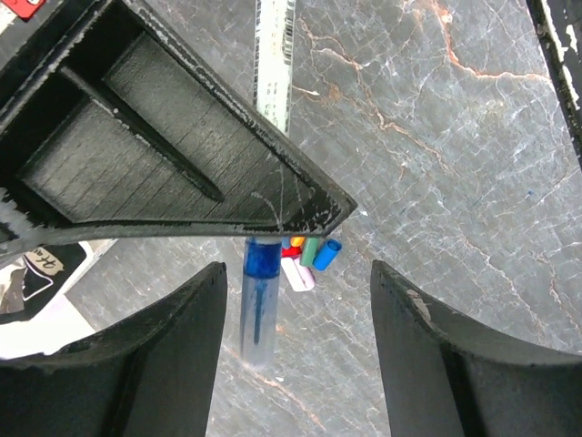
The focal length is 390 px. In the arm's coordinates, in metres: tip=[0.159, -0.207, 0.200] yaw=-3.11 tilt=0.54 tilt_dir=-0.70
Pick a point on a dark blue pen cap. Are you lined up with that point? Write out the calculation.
Dark blue pen cap: pixel (324, 255)
Going straight down, the gripper lands at: (400, 127)
Gap right in the picture ≈ -0.054 m
Gap up in the picture ≈ -0.126 m
Picture right, in the arm's axes = (cos(yaw), sin(yaw)) = (cos(-3.11), sin(-3.11)) = (-1.000, -0.032)
Picture up, in the arm's axes = (-sin(yaw), cos(yaw)) = (0.032, -1.000)
Move = gap right × picture right + gap up × picture up = -0.054 × (-1.000, -0.032) + (-0.126) × (0.032, -1.000) = (0.050, 0.128) m
New position = tip + move = (0.159, -0.207) + (0.050, 0.128) = (0.209, -0.079) m
Distance to move = √(0.050² + 0.128²) = 0.137 m
Lined up (within 0.02 m)? 0.137 ≥ 0.02, so no
